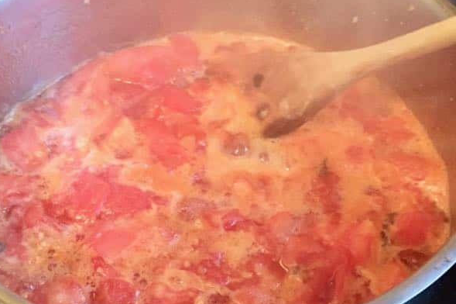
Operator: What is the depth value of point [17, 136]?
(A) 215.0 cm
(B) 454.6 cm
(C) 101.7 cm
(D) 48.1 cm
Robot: D
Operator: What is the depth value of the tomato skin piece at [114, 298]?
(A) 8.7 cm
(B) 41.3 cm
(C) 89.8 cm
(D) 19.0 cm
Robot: B
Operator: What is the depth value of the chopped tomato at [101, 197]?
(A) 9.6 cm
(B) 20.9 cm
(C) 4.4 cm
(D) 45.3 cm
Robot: D
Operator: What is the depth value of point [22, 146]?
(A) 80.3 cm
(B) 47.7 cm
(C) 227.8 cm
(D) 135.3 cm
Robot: B
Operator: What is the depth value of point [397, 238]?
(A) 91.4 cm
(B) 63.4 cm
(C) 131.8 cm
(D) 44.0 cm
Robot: D
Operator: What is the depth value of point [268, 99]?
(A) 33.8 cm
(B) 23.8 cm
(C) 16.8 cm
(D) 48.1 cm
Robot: D
